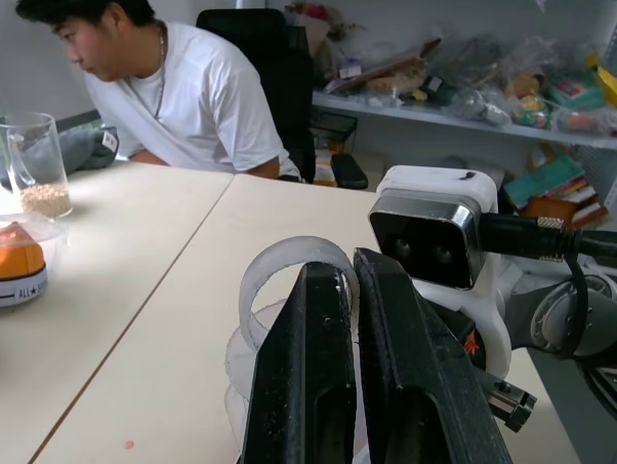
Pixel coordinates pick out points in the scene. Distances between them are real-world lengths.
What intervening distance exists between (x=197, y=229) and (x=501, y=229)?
0.448 m

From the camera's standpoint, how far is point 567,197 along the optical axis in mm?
1379

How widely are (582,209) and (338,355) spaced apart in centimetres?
162.5

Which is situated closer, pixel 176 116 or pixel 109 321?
pixel 109 321

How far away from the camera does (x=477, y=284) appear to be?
178mm

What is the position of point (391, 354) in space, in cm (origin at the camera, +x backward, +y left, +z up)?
(-6.3, -1.3, -1.9)

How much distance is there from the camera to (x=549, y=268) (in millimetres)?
238

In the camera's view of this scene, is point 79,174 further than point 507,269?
Yes

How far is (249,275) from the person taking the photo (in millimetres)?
107

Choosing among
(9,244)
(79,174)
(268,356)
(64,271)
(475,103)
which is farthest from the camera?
(475,103)

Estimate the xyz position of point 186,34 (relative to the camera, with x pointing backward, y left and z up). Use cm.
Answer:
(-87.7, 26.8, 43.3)

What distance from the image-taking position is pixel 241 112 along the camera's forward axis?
0.889 meters

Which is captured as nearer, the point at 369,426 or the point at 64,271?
the point at 369,426

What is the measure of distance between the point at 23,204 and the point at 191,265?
0.244 meters

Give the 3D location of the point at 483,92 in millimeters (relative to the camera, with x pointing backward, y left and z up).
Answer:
(-1454, -631, 503)

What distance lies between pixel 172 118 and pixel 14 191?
0.462 meters

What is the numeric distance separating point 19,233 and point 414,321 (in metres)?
0.411

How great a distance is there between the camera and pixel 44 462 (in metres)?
0.260

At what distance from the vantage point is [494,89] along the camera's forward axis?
1.463 metres

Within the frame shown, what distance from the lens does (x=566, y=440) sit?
1.033 feet

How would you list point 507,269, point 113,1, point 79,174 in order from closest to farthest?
point 507,269 < point 79,174 < point 113,1

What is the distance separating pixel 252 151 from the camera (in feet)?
3.004

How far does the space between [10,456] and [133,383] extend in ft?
0.281
